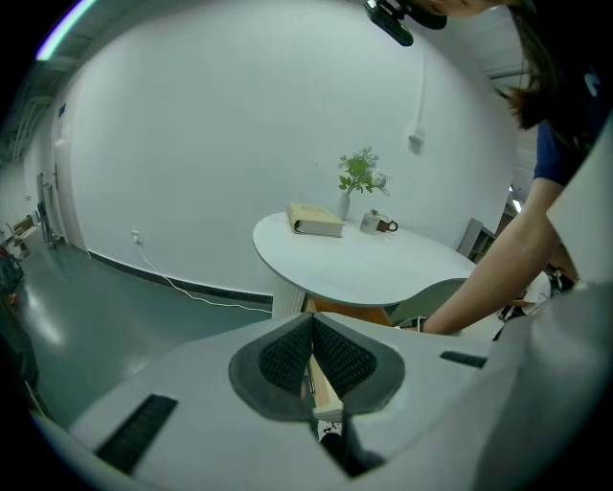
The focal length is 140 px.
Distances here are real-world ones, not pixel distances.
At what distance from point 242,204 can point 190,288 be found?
804 millimetres

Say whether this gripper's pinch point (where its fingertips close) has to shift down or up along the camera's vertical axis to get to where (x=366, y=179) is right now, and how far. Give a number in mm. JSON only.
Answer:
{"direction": "up", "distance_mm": 304}

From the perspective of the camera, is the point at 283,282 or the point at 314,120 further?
the point at 314,120

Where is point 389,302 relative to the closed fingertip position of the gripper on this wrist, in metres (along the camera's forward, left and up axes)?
(0.122, -0.140, -0.054)

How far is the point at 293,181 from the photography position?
0.685 m

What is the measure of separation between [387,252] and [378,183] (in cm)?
24.8

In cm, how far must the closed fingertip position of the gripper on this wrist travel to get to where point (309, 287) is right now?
12.5

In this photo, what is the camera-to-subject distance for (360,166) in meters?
0.505

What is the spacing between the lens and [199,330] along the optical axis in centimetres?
71.1

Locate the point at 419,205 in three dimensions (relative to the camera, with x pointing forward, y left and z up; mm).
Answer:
(814, -742, 252)

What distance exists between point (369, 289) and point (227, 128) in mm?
853

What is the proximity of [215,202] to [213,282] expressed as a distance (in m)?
0.577

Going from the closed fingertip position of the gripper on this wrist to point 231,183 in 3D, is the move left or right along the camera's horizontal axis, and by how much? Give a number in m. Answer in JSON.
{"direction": "left", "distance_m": 0.394}

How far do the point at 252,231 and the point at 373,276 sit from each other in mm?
675

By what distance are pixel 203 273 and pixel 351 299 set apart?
1.033 m

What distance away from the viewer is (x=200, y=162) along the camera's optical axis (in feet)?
1.902

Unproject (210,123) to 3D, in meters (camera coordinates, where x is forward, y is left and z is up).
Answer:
(0.503, 0.475, 0.585)

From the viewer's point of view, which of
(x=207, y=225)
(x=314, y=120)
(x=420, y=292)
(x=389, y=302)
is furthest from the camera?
(x=207, y=225)

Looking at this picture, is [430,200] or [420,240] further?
[430,200]

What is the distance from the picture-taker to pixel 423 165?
0.695 metres

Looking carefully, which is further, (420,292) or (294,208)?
(294,208)

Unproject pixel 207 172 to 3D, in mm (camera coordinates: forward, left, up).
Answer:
(607, 511, 362)

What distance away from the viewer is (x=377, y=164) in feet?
2.241

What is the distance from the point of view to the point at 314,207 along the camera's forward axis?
0.582 meters

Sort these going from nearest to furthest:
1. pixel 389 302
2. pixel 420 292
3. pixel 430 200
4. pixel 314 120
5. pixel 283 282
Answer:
pixel 389 302
pixel 420 292
pixel 283 282
pixel 314 120
pixel 430 200

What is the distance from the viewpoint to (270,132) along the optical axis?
1.873ft

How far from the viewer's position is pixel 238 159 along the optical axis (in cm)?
60.6
